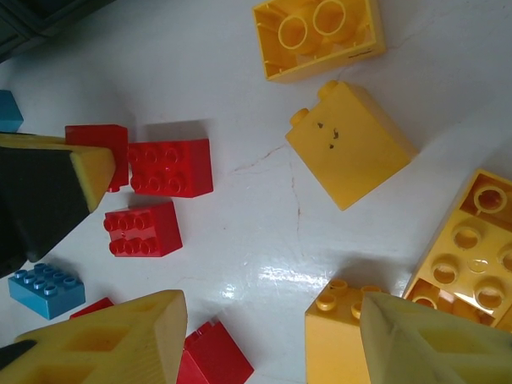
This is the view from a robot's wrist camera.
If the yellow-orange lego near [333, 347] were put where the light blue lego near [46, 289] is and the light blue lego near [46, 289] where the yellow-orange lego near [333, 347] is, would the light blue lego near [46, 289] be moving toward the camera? yes
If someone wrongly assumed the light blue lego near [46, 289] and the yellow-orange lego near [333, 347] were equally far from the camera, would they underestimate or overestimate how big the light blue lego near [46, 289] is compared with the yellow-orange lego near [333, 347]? underestimate
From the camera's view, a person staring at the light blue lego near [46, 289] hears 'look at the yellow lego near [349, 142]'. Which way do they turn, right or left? right
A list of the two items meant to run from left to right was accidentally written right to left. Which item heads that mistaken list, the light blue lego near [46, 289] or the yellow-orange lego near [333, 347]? the yellow-orange lego
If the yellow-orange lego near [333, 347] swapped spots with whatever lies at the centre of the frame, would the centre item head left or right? right
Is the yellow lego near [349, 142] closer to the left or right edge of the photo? right
